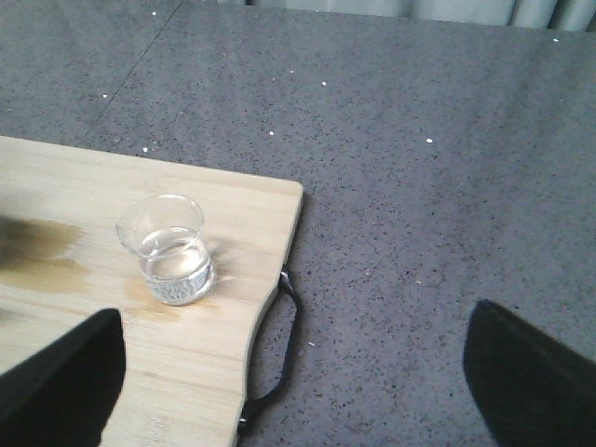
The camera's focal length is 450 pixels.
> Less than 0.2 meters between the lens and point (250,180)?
no
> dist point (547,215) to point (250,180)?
0.249 meters
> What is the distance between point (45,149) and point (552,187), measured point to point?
0.447 meters
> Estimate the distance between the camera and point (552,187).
0.404 meters
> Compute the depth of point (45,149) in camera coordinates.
0.404 meters
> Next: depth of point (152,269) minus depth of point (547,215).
-0.112 meters
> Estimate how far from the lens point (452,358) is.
0.302 meters
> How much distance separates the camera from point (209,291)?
0.312 meters
